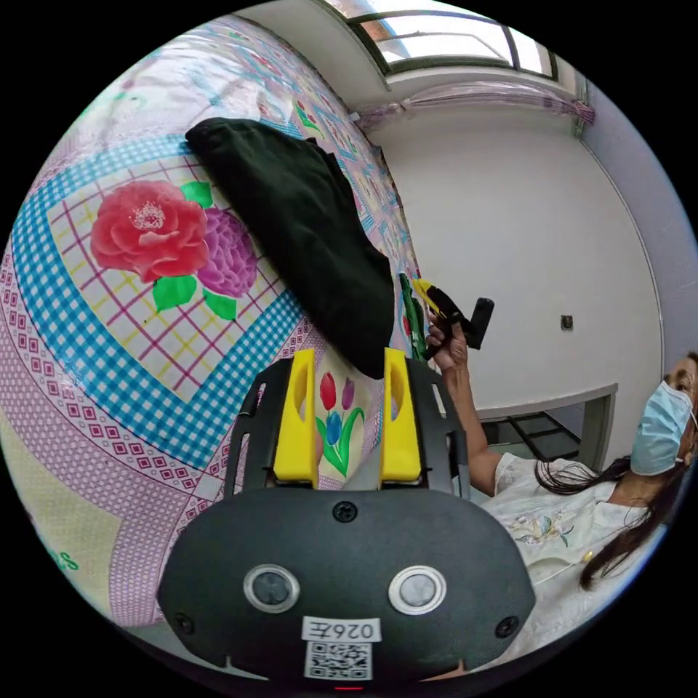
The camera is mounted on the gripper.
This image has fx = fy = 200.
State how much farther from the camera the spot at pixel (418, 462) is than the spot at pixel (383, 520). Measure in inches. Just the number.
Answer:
0.9
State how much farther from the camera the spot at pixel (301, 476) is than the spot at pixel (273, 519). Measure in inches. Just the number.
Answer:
0.8
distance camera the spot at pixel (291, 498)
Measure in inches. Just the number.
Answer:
1.9
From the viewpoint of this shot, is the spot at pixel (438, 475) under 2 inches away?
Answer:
No.
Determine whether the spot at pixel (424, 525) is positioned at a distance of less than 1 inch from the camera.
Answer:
No.
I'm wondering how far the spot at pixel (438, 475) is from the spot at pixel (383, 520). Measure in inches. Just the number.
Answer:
1.1
